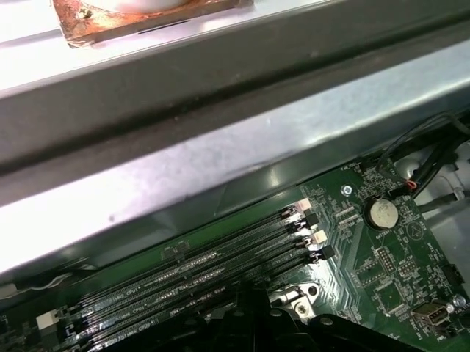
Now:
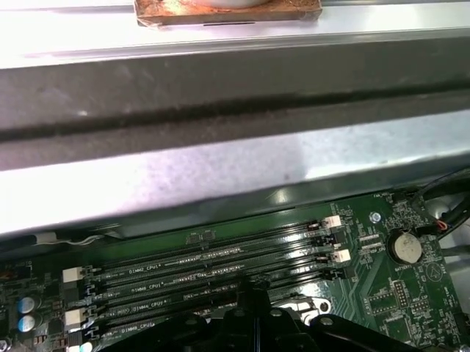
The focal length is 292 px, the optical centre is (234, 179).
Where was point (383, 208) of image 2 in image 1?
[353, 179]
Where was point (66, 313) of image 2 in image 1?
out of view
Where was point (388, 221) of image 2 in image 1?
[361, 190]
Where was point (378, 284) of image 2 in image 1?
[362, 255]
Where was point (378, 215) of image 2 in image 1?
[349, 187]
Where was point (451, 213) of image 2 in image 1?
[422, 168]
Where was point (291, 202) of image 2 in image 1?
[259, 194]
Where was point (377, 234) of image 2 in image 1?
[352, 206]
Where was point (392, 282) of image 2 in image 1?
[376, 251]
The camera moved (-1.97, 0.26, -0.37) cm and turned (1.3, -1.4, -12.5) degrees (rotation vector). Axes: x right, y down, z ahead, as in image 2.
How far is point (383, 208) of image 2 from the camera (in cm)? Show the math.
In image 1: (353, 179)
Lens distortion: small
Without the rotation = (353, 179) rotated by (-1.3, 1.4, 12.5) degrees = (358, 212)
Disparity in x = 358 - 383 = -25 px
Pixels from centre = 358 - 234 = 124 px
Depth = (focal length * move right - pixels from centre * move ahead) / disparity = (292 * (-1.97) - 124 * (-0.37)) / (-25) = (-575.24 - (-45.88)) / (-25) = -529.36 / (-25) = 21.2 cm
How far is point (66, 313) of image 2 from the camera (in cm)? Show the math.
In image 1: out of view, so can't triangulate
Depth ~ 14.3 cm
